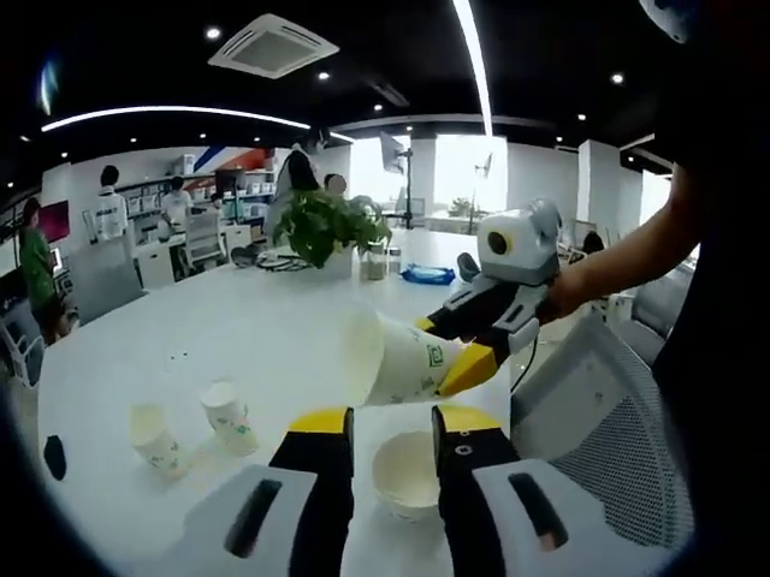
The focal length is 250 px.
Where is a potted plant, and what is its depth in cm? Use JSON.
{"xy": [321, 225], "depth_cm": 72.6}
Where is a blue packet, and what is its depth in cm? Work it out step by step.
Position in the image: (424, 275)
Opposite edges: (402, 271), (453, 278)
Size in pixels = √((453 - 402)² + (278 - 271)²) = 51 px
True size ≈ 17.4 cm
Distance from the camera = focal length · true size / size in pixels = 250 · 17.4 / 51 = 85.3 cm
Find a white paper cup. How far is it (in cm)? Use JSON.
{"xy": [397, 363], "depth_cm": 15.4}
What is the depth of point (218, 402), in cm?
21.2
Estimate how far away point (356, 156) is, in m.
5.709
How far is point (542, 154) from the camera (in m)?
4.282
